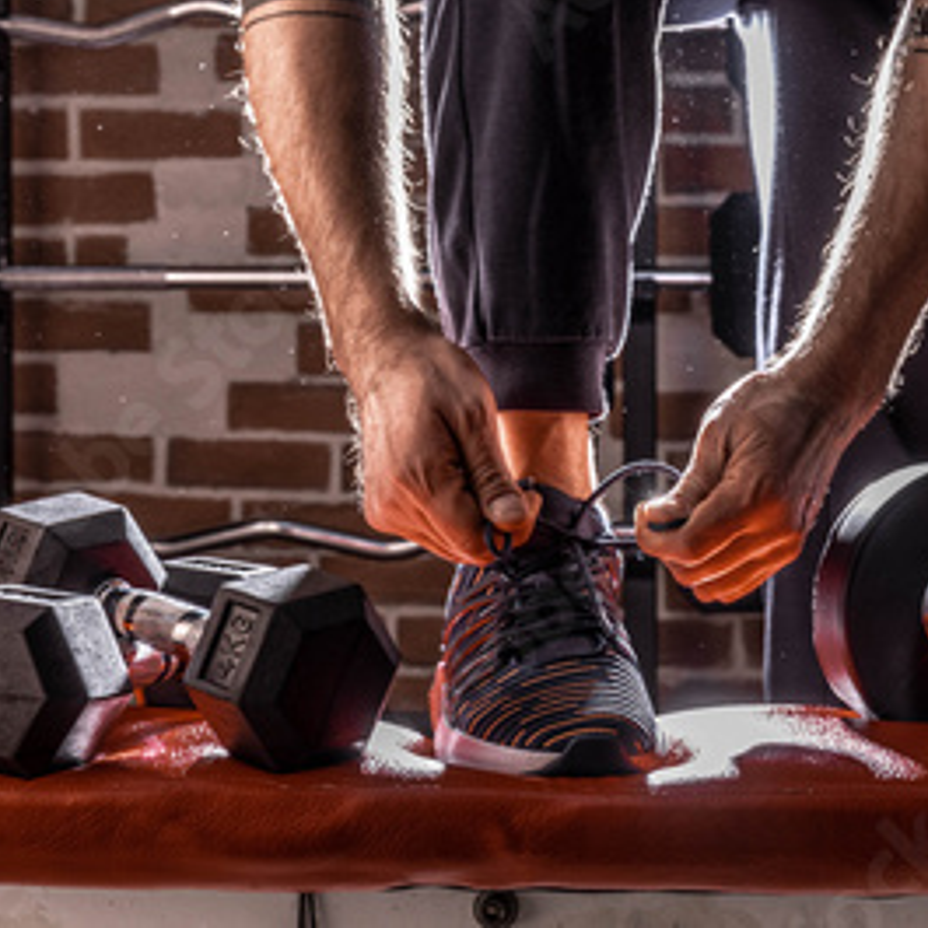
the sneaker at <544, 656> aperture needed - 10.4 cm
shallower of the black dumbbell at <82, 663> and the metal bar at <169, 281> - The black dumbbell
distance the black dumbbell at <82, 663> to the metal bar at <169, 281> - 85.9 cm
